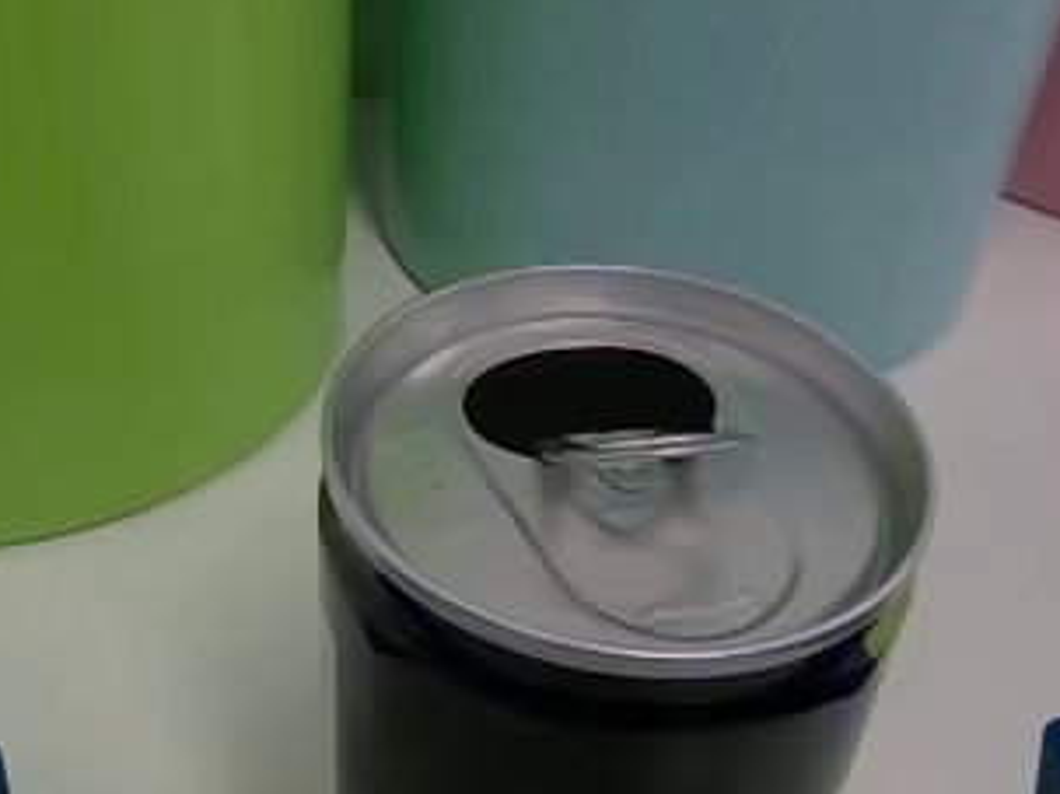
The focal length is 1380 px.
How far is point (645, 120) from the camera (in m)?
0.261
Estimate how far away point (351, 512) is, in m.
0.108
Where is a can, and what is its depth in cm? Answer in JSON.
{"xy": [610, 638], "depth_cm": 10.0}
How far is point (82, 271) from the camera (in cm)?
21.7
